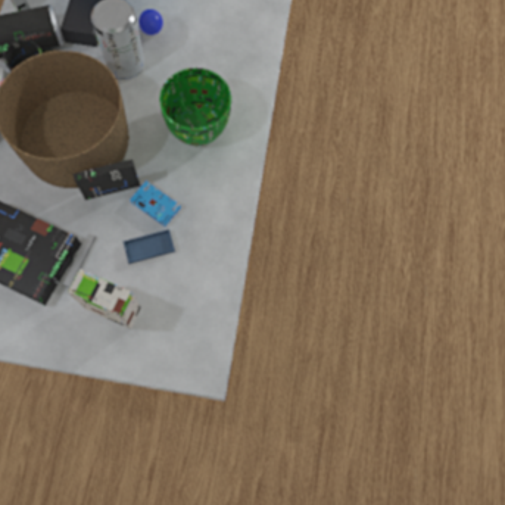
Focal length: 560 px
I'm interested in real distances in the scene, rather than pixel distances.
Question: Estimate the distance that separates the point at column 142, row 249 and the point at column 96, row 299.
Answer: 0.147 m

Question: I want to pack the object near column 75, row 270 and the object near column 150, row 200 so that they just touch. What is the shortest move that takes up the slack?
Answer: 0.077 m

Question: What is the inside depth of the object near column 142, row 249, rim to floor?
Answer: 0.008 m

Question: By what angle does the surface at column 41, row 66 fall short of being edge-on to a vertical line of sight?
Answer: 1°

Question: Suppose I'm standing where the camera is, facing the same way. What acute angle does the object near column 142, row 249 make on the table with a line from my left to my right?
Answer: 17°

